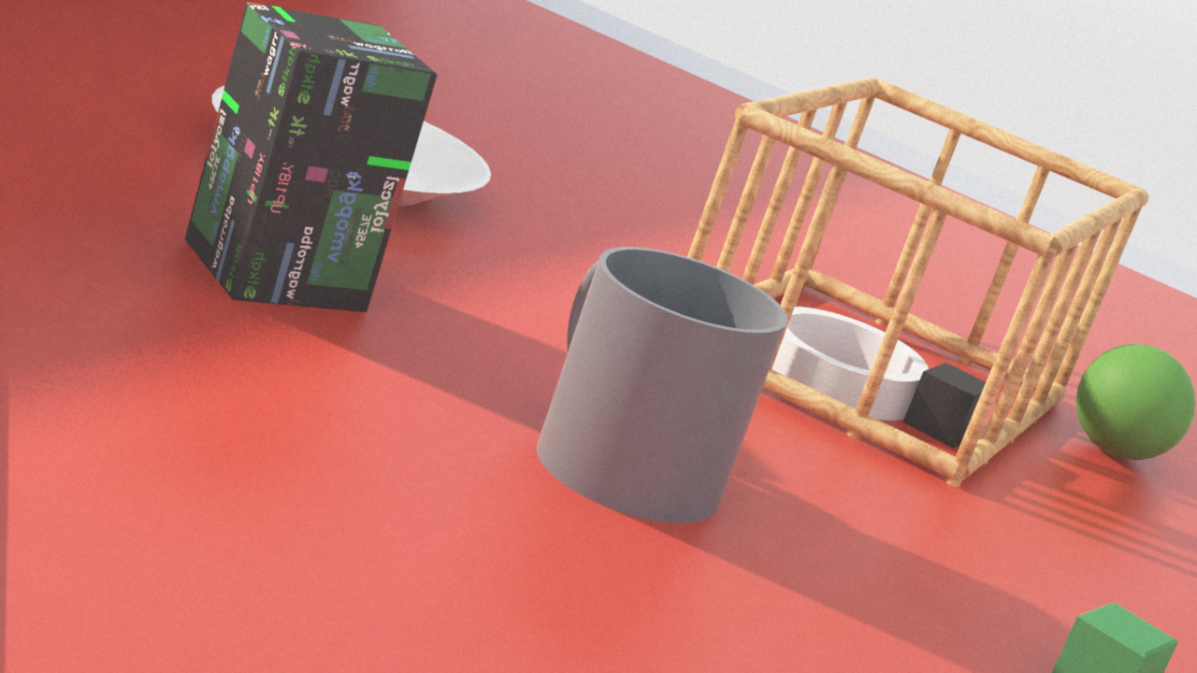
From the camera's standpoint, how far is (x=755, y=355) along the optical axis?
91.4 centimetres

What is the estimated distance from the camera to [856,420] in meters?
1.102

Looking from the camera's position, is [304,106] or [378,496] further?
[304,106]

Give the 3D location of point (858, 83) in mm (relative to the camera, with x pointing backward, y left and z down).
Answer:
(-1251, -154, -151)

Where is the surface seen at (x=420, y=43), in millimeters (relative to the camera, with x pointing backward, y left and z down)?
(-1609, 136, -224)

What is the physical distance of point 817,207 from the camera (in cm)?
109.3

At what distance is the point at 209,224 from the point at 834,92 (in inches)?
14.96

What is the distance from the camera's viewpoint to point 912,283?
3.532 ft

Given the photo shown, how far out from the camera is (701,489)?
3.064ft

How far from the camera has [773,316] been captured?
0.951 m

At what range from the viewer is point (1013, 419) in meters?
1.173

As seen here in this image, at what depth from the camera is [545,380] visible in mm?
1044

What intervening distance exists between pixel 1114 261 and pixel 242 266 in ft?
1.728

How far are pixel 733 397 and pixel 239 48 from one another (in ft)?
1.009

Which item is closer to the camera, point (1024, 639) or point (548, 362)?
point (1024, 639)

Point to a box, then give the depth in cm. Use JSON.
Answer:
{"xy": [308, 159], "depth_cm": 99.8}

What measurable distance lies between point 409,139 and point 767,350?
0.218 metres

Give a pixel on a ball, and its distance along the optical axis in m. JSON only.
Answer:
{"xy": [1135, 401], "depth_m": 1.175}

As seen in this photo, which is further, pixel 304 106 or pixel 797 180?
pixel 797 180
